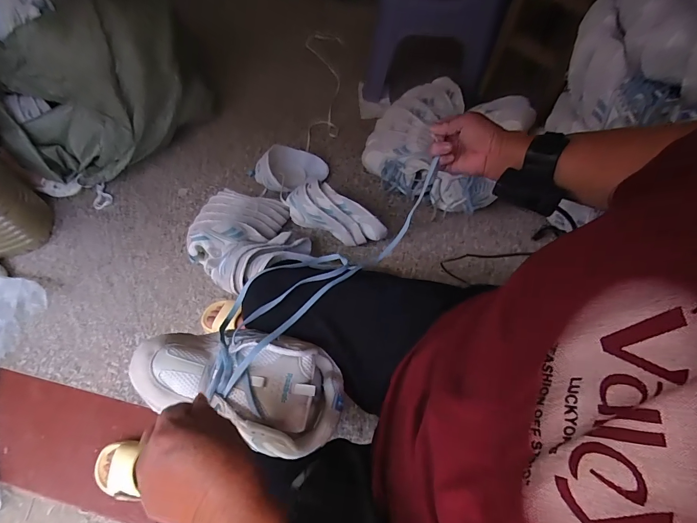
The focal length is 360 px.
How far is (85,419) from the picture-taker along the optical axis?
29.62 inches

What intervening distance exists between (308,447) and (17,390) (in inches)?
32.91

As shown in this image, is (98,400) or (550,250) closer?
(550,250)

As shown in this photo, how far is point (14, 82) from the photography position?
96.3 cm

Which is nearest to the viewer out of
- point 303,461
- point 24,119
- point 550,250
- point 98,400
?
point 550,250

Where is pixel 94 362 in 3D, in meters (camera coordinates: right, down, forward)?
(-0.626, 0.250, 0.823)

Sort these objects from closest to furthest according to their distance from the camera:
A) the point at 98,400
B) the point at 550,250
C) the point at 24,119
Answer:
the point at 550,250, the point at 98,400, the point at 24,119

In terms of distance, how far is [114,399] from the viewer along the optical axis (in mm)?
783

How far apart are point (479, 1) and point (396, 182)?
24.78 inches

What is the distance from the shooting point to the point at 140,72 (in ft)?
3.303

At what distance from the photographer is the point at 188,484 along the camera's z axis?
0.770 feet

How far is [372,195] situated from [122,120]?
77.2 cm

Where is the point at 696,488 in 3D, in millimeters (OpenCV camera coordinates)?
(137, 90, 145)

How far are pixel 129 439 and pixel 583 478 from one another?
0.875m

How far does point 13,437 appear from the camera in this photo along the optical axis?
2.375ft

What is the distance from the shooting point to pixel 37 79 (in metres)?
0.986

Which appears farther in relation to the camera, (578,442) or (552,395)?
(552,395)

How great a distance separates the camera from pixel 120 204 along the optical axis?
1.077m

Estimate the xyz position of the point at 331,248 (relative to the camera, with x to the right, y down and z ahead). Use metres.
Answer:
(-0.053, -0.035, 1.018)

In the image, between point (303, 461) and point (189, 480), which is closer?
point (189, 480)

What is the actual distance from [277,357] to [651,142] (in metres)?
0.432

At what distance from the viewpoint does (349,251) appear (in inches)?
39.25

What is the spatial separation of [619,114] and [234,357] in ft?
2.970
